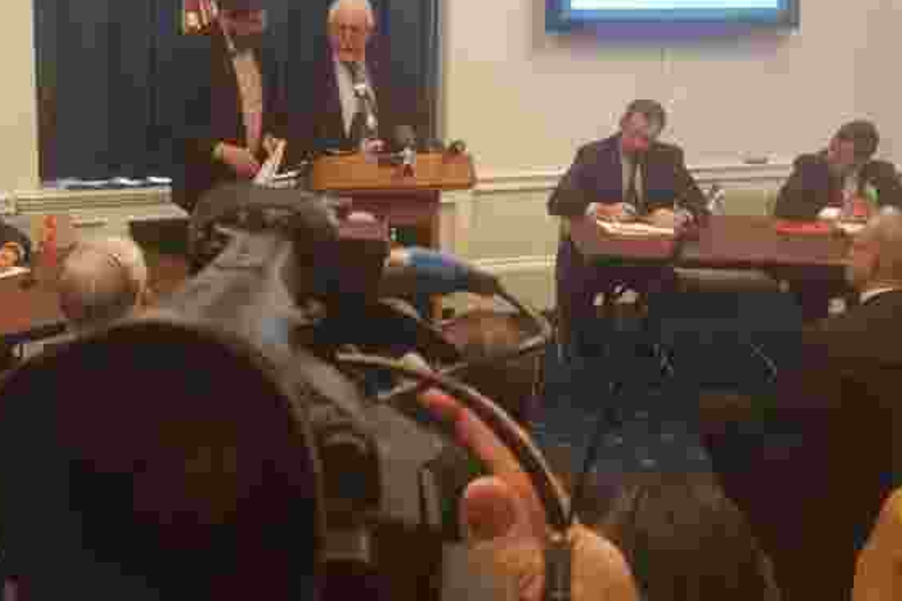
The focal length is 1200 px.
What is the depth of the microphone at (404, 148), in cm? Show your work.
Edges: (407, 125), (403, 174)
True span parallel to the image plane ≈ 18.4 cm
Span in the image = √((407 − 403)² + (174 − 125)²) = 49 px
Depth = focal length × true span / span in the image = 1200 × 18.4 / 49 = 450.6 cm
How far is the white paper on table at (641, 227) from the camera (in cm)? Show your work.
Edges: (597, 227), (675, 231)
True span parallel to the image plane ≈ 30.5 cm
Span in the image = √((675 − 597)² + (231 − 227)²) = 78 px
Depth = focal length × true span / span in the image = 1200 × 30.5 / 78 = 469.2 cm
